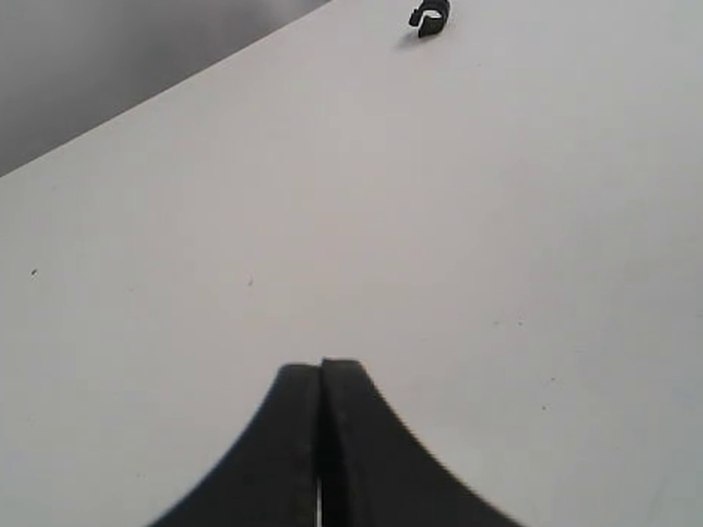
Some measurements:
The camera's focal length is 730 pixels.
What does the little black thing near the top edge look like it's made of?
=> Probably black plastic
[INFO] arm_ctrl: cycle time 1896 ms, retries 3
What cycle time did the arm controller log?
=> 1896 ms
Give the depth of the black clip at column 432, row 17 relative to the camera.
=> roughly 50.7 centimetres
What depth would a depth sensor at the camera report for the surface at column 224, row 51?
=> roughly 67.8 centimetres
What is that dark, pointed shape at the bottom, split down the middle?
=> The gripper's closed fingers
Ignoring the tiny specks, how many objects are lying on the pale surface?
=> There is just one object lying on it.
